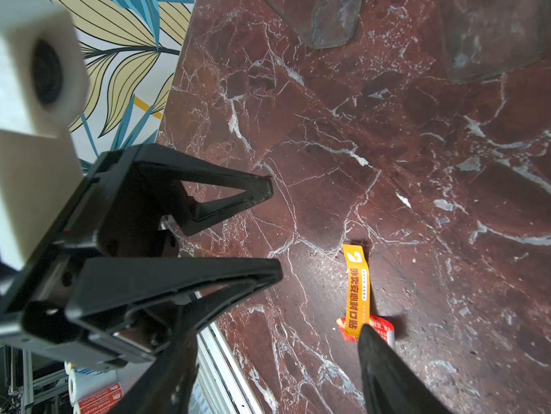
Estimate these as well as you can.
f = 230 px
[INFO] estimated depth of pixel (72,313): 81 mm
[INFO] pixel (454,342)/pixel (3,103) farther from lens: Pixel (454,342)
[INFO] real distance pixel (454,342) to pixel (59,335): 242 mm
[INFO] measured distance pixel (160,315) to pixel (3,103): 91 mm
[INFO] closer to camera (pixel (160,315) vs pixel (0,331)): Pixel (0,331)
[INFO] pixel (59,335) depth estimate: 90 mm
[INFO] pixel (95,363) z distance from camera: 111 mm
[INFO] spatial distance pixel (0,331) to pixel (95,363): 44 mm
